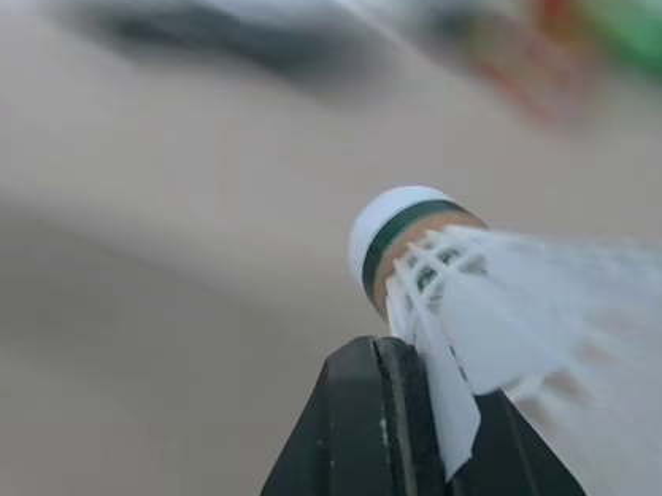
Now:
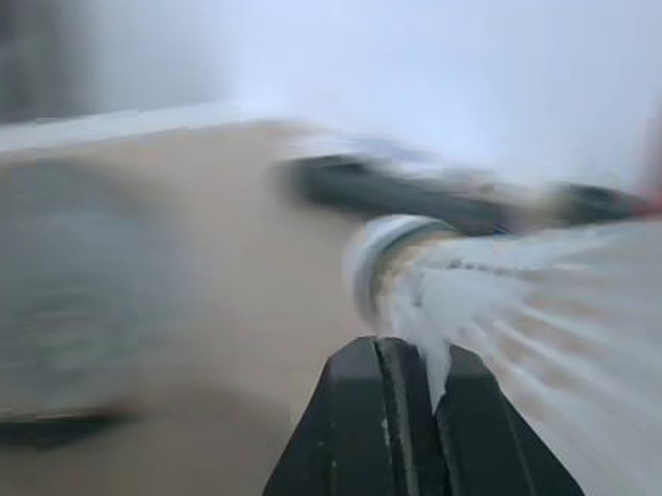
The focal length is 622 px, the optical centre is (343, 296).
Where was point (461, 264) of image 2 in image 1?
moved
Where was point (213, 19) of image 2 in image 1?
out of view
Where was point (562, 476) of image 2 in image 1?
on the gripper
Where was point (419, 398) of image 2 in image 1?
on the gripper
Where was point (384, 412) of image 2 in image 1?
on the gripper
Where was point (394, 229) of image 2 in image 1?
moved
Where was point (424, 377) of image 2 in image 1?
on the gripper
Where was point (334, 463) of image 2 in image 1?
on the gripper
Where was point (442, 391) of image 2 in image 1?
on the gripper
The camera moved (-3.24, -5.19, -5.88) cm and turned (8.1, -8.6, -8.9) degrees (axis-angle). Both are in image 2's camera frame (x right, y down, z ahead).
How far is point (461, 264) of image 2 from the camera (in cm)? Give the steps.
Match in image 1: it moved, so can't triangulate
Estimated depth ≈ 11.7 cm
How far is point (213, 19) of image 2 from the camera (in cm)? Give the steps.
Match in image 1: out of view, so can't triangulate
Estimated depth ≈ 85.0 cm
